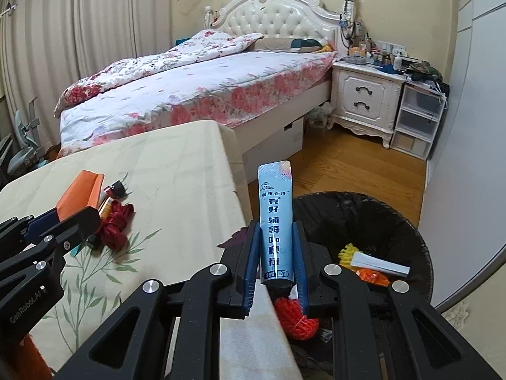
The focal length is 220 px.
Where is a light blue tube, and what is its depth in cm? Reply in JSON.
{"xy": [275, 177], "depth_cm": 14.6}
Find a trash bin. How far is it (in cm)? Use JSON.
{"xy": [334, 219], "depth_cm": 34.5}
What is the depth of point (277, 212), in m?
0.124
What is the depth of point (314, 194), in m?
0.357
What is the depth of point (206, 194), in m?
0.252
